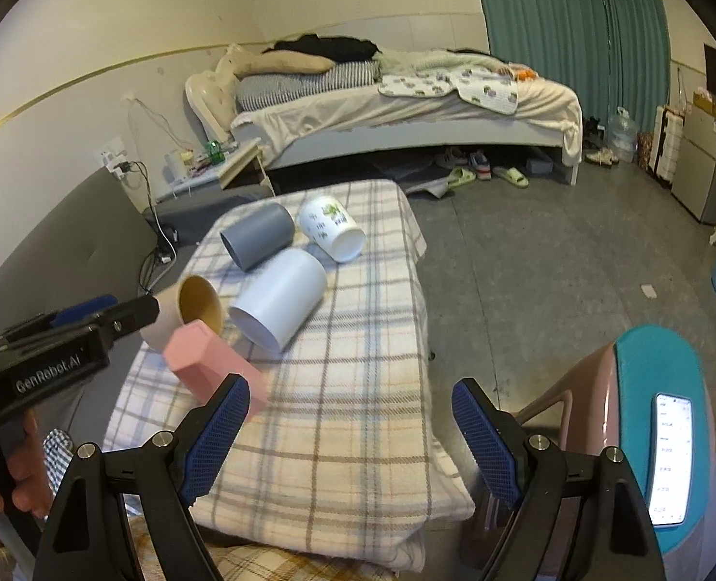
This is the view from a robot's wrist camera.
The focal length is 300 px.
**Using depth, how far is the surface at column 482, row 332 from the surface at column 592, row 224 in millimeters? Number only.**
941

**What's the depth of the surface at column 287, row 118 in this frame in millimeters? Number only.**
1363

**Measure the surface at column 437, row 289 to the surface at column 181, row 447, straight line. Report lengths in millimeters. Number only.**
1014

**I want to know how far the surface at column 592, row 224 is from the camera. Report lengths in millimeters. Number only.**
1111

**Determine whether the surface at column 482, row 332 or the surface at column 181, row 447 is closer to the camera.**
surface at column 181, row 447

